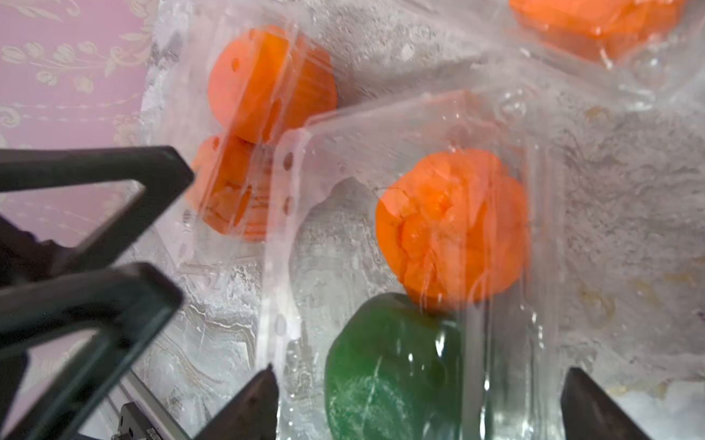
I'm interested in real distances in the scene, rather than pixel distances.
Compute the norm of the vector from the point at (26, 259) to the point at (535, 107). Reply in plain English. The distance is about 205 millimetres.
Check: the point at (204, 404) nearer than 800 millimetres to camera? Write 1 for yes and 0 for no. 1
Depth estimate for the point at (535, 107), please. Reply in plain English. 156 millimetres.
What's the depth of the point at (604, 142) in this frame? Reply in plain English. It's roughly 133 millimetres from the lens.
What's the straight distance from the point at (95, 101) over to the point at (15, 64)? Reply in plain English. Close to 91 millimetres.
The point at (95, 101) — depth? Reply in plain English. The point at (95, 101) sits about 635 millimetres away.
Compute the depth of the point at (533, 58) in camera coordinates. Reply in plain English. That's 157 millimetres.
